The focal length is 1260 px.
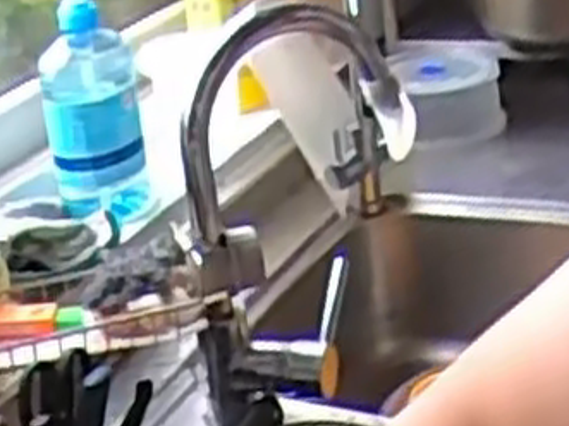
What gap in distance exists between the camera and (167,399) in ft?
3.579

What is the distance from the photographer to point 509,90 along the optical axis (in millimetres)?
1729

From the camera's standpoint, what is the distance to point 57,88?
4.104 ft

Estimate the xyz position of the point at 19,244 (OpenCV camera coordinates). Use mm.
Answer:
(-245, 29, 1148)

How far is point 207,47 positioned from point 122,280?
64.7 cm

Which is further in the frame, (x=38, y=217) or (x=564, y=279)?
(x=38, y=217)

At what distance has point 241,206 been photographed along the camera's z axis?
1.496 m

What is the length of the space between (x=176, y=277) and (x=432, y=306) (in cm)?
62.2

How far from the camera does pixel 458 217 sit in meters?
1.539

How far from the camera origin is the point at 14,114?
129.8 centimetres

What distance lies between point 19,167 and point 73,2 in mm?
194

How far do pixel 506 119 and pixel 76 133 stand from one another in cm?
66.3

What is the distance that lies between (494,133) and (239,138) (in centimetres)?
33.9

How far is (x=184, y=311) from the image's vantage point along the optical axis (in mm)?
981

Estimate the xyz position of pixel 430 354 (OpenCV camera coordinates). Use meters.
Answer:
(0.178, 0.174, 1.557)

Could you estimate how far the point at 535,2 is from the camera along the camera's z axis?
162.6 cm

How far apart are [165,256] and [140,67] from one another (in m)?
0.437

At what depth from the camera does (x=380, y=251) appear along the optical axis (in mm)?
1502

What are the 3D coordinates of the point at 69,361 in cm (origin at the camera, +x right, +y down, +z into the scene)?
(-16.0, 11.0, 92.4)
